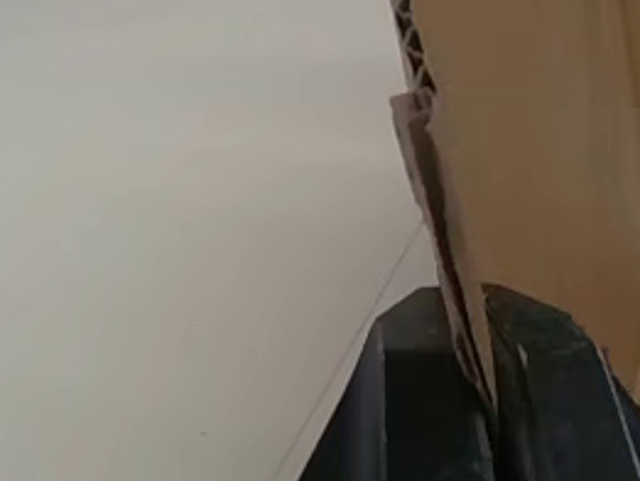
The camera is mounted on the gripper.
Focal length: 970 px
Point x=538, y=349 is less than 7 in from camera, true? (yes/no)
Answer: yes
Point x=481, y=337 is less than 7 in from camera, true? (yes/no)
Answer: yes
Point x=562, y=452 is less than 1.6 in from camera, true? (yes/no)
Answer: no
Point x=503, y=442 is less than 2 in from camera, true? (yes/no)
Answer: no
